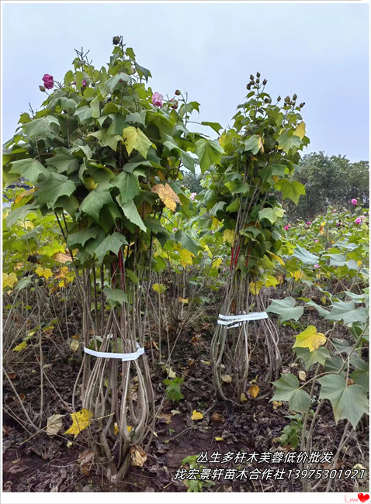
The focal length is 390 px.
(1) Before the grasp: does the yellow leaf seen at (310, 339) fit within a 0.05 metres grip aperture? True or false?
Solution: False
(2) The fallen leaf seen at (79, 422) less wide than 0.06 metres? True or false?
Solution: False
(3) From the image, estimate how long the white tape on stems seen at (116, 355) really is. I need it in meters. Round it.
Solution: 0.2 metres
